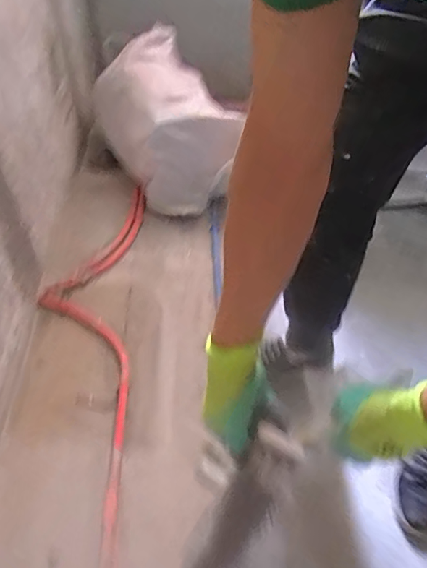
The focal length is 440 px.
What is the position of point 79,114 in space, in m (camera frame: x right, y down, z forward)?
(-0.406, -0.514, 1.341)

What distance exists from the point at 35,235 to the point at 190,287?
0.374 metres

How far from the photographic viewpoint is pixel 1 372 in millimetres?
812

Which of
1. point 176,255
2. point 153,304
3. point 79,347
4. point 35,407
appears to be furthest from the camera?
point 176,255

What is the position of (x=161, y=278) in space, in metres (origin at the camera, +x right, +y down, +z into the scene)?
(-0.129, -0.013, 1.089)

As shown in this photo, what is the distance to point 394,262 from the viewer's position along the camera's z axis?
115.0 cm

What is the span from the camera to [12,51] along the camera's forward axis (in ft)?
3.011

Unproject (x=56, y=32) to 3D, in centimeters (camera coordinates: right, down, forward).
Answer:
(-41.7, -66.9, 117.8)

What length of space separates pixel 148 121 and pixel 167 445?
2.586ft

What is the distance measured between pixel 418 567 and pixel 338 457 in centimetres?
18.7

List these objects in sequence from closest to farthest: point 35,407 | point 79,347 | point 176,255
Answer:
1. point 35,407
2. point 79,347
3. point 176,255

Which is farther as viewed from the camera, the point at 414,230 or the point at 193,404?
the point at 414,230

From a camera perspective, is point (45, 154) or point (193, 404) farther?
point (45, 154)

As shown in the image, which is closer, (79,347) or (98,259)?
(79,347)

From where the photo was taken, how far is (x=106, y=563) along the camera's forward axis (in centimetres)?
66.7

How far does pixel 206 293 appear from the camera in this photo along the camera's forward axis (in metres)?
1.048

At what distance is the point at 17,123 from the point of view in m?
0.929

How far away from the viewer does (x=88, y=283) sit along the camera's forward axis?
1.044m

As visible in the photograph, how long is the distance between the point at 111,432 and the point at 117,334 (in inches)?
8.71

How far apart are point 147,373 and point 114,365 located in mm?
69

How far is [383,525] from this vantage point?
2.318 ft

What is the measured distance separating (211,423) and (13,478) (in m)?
0.455

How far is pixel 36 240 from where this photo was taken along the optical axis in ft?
3.319
